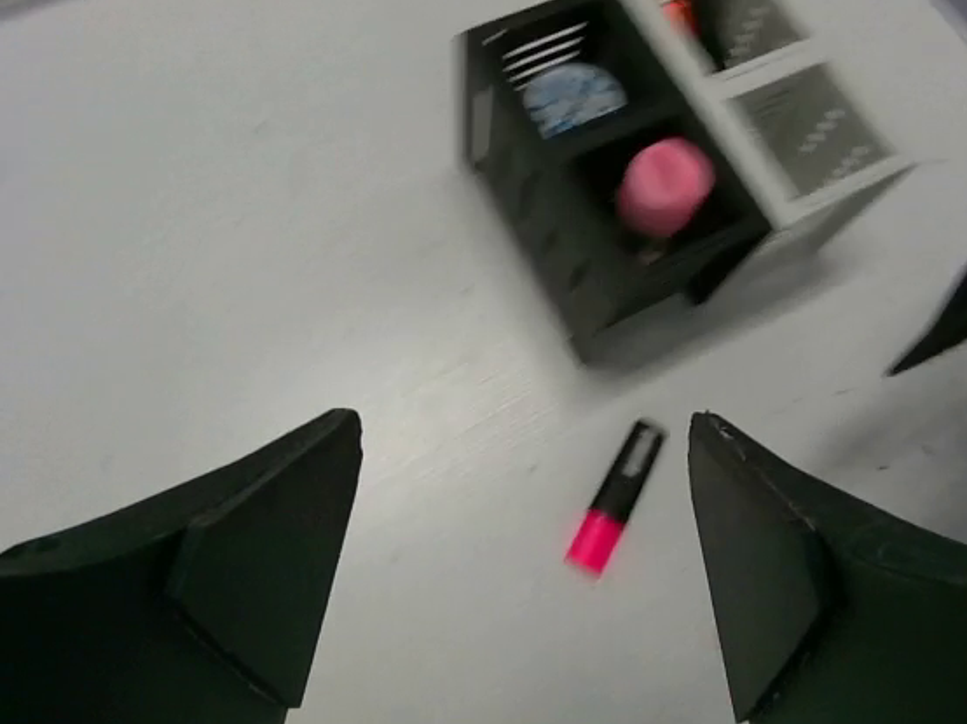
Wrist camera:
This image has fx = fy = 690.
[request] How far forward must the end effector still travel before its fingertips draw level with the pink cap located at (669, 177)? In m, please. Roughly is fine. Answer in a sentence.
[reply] Along the gripper's pointing direction, the pink cap located at (669, 177) lies ahead of the fingertips by 0.21 meters.
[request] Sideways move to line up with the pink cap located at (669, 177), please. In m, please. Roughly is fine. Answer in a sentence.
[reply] To be in line with the pink cap located at (669, 177), the fingertips should slide 0.07 meters right.
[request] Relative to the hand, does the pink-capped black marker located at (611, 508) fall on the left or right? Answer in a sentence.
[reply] Relative to the end effector, the pink-capped black marker located at (611, 508) falls on the right.
